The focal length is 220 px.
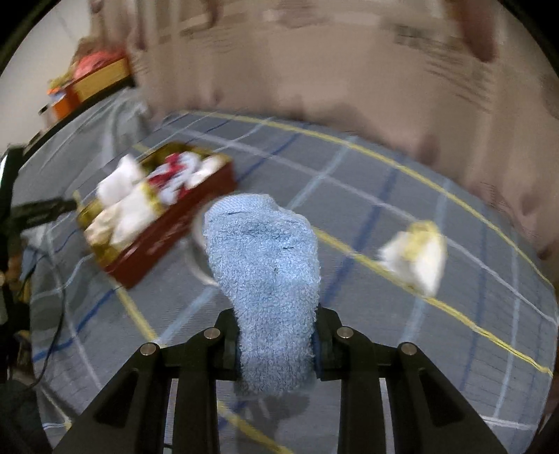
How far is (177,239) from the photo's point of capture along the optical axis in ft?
0.869

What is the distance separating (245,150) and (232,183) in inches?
4.65

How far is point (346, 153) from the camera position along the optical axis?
370 millimetres

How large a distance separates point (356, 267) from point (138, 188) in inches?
10.81

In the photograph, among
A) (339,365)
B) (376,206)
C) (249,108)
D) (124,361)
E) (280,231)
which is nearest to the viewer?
(339,365)

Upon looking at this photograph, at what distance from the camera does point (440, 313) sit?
0.625ft

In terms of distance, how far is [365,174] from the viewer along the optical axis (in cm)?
34.0

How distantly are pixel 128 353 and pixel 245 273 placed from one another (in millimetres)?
210

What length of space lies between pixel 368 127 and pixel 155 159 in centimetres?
41.8

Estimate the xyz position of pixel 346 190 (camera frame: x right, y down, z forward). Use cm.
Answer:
(10.5, -7.3, 31.7)

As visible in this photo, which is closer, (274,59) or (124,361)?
(124,361)

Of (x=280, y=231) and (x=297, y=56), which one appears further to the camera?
(x=297, y=56)

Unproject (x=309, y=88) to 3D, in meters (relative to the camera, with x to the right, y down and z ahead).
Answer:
(0.063, -0.305, 0.363)

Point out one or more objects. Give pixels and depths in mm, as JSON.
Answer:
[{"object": "blue sock", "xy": [262, 258], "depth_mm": 94}]

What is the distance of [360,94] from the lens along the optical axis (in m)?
0.317

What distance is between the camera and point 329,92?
0.346m

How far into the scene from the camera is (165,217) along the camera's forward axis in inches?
9.19

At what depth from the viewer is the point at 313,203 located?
30.1cm
